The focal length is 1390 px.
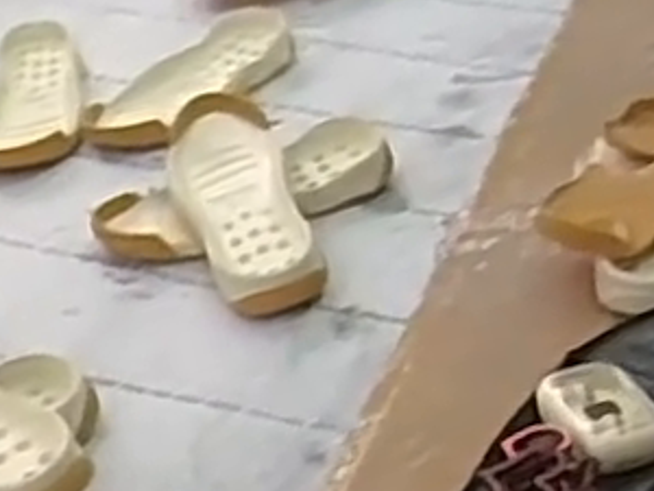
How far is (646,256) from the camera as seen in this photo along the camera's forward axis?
907 millimetres

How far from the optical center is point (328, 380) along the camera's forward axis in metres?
0.922

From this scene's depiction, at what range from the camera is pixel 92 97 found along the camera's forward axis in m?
1.288

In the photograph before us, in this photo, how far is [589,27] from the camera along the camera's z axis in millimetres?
1226

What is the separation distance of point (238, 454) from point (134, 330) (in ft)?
0.578

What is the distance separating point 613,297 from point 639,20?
1.437 ft

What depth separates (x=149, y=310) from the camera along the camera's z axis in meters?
1.018

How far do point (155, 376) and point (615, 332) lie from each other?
12.46 inches

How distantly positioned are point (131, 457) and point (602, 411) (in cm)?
30.3

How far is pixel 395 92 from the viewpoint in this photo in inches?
50.46

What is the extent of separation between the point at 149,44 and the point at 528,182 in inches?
20.55

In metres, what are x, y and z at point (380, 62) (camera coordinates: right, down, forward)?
(0.052, -0.173, 1.341)

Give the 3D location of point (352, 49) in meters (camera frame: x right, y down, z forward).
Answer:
(0.026, -0.189, 1.376)

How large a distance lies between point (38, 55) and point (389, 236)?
0.432 metres

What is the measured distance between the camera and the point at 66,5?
151.7 cm

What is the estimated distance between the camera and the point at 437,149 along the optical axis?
3.869 feet

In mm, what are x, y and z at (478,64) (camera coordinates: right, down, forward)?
(140, -165, 1286)

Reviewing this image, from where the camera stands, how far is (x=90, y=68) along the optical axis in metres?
1.352
